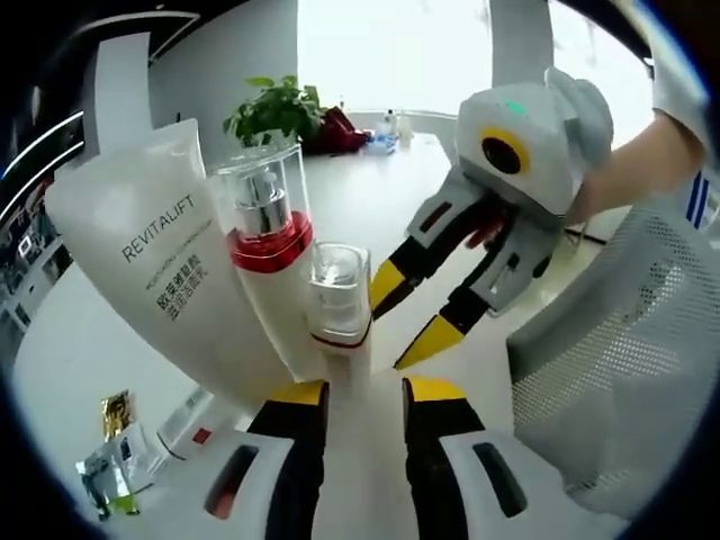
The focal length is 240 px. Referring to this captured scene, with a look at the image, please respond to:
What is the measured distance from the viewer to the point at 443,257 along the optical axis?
0.16 meters

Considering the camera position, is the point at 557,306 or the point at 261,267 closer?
the point at 261,267

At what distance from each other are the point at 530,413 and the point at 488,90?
0.764 feet

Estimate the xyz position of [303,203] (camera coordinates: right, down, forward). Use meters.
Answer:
(-0.121, -0.131, 0.445)

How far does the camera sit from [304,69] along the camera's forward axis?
63.71 inches

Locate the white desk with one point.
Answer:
(69, 348)

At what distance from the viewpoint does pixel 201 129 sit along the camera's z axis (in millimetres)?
2006

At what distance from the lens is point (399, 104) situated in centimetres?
176.9

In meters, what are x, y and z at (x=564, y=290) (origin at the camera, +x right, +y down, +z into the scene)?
(0.176, 0.018, 0.154)

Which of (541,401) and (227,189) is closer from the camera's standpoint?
(227,189)

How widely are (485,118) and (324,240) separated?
0.28 metres

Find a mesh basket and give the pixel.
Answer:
[631,338]

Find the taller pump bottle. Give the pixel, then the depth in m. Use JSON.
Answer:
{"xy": [268, 236], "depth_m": 0.097}

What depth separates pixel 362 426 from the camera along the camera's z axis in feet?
0.48

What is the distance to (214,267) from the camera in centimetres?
7.5

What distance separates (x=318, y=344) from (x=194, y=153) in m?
0.10

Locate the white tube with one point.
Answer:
[152,242]

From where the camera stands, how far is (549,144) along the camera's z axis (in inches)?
2.51

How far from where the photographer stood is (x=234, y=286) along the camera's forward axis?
0.09 meters

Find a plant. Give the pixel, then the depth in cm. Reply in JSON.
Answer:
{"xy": [276, 110], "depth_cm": 60.6}

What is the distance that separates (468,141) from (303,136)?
2.687ft

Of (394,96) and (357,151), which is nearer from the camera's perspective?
(357,151)

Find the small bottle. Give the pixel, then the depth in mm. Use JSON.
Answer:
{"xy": [340, 295], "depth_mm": 97}
